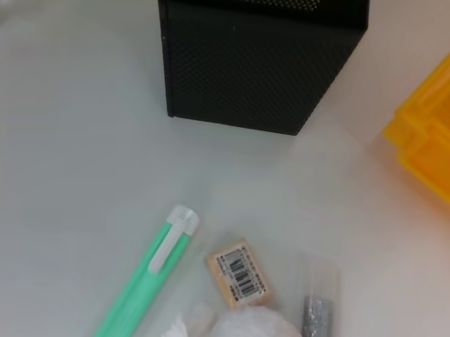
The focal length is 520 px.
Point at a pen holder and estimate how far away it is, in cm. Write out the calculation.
Position in the image: (260, 60)
Edge pixels: (163, 60), (346, 60)
Apparent size = 346 − 163 = 183 px
Real size ≈ 7.3 cm
Depth = focal length × real size / apparent size = 520 × 7.3 / 183 = 20.7 cm
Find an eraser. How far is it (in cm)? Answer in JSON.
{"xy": [239, 274], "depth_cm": 25.3}
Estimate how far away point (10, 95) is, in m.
0.286
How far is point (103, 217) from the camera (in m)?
0.270
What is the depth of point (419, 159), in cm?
23.5
